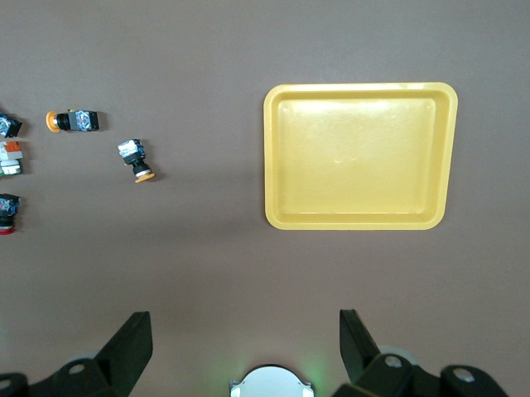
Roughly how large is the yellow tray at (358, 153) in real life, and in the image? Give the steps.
True span ≈ 33.3 cm
Opposite edges: (265, 156), (450, 156)
Span in pixels = 450 − 265 = 185 px
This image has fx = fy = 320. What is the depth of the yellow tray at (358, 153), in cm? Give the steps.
Depth = focal length × true span ÷ span in pixels = 320 × 33.3 ÷ 185 = 57.6 cm
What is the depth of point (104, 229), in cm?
66.1
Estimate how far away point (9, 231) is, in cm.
65.1
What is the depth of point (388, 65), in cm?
55.8
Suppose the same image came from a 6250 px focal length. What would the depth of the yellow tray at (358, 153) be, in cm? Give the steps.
Depth = focal length × true span ÷ span in pixels = 6250 × 33.3 ÷ 185 = 1125.0 cm
